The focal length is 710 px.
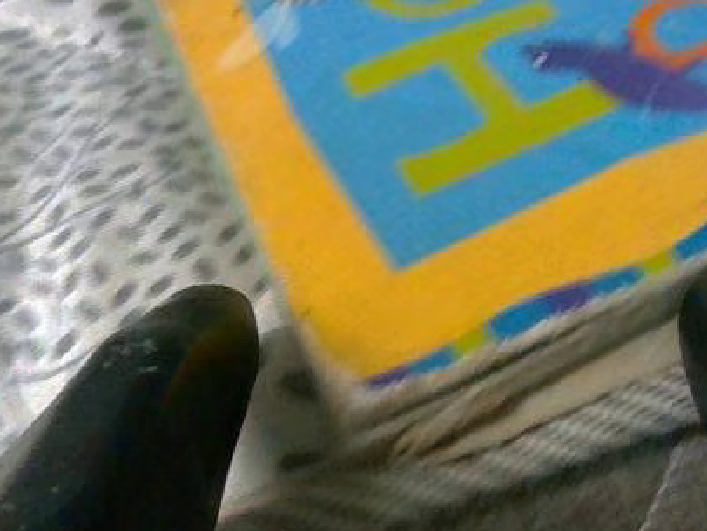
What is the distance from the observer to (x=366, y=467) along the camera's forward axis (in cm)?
9.1

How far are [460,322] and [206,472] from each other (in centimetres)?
3.7

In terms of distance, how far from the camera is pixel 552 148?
10.6 cm

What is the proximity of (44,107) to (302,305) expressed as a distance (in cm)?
7.9

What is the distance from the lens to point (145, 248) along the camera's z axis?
0.12m

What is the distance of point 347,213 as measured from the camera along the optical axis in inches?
4.18

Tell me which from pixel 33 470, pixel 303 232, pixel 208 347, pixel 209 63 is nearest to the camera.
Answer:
pixel 33 470

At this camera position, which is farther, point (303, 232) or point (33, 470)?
point (303, 232)

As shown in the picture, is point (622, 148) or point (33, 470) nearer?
point (33, 470)

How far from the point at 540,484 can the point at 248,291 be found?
51 mm

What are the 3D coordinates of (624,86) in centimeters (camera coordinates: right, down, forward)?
(4.4, -2.9, 11.1)

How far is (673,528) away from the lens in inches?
3.60

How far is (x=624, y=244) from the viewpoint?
0.310 feet

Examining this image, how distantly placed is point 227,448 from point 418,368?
26 mm

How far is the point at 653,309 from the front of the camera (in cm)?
9.2

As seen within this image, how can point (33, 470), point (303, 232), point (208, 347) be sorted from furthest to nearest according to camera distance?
point (303, 232) > point (208, 347) > point (33, 470)

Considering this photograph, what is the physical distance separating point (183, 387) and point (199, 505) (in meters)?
0.01

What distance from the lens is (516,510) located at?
0.09m

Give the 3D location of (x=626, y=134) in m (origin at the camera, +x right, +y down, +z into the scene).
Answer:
(0.042, -0.020, 0.105)

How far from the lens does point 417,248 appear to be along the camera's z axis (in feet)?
0.33

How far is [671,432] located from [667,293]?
0.061ft

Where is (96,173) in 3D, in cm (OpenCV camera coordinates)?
(-4.5, -1.6, 13.1)

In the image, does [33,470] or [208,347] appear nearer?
[33,470]
